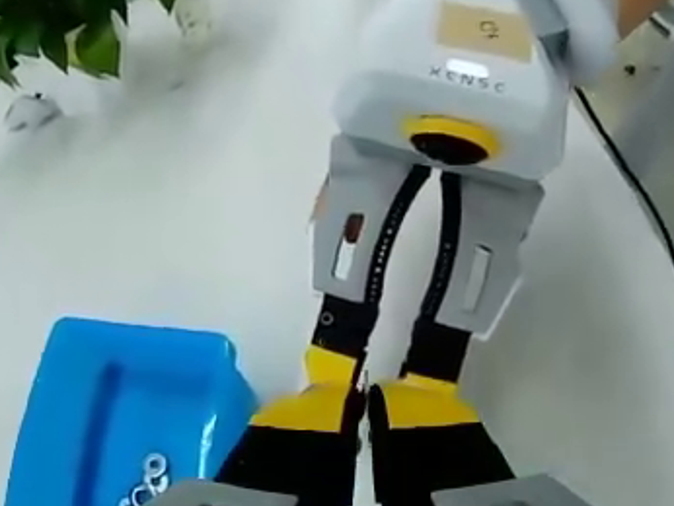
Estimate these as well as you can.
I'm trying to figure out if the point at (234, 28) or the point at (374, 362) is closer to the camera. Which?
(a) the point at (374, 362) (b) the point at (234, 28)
(a)
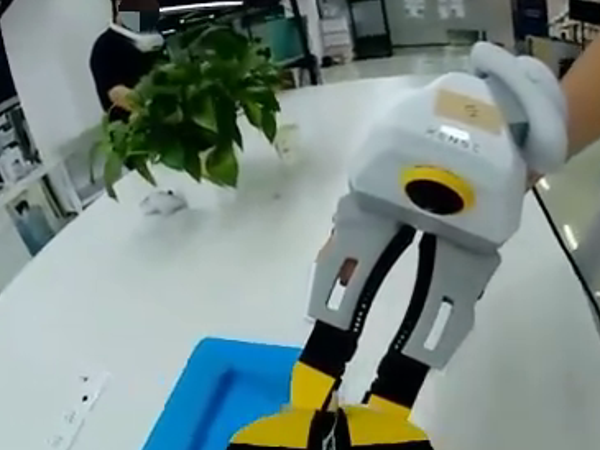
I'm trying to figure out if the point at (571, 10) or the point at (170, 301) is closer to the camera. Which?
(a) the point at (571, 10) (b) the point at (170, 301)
(b)
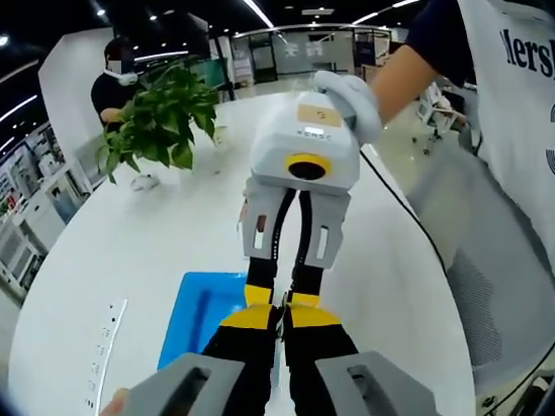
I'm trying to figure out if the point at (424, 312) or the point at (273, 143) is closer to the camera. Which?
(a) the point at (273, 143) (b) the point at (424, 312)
(a)
